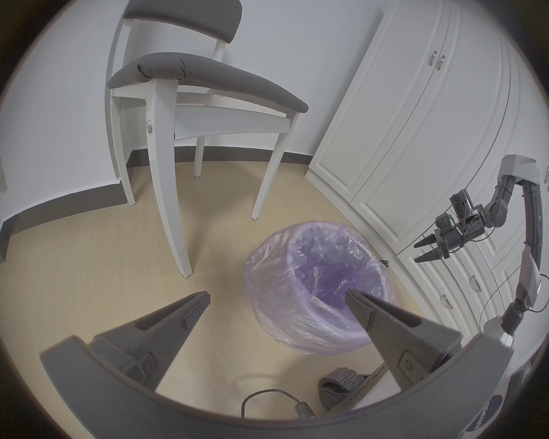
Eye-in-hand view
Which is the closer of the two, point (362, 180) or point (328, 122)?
point (362, 180)
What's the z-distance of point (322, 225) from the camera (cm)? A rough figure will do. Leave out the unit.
31
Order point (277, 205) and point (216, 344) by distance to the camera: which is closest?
point (216, 344)
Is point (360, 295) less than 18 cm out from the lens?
Yes.
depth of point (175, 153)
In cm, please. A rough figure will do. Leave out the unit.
64
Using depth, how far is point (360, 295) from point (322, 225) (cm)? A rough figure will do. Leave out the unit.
24
